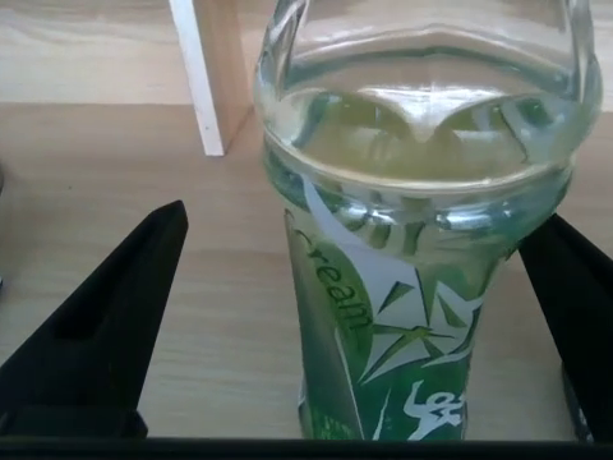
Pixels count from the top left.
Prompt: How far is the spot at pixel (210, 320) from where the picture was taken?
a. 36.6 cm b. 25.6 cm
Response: b

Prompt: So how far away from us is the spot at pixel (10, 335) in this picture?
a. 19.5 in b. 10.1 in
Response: b

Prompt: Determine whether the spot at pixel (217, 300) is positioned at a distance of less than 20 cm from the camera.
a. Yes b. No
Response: b

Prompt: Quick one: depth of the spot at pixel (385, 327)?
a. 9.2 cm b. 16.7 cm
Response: a

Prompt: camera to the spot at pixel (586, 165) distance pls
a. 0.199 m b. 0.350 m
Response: b

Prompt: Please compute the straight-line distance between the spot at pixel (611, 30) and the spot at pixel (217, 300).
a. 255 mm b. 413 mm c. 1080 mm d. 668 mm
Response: b

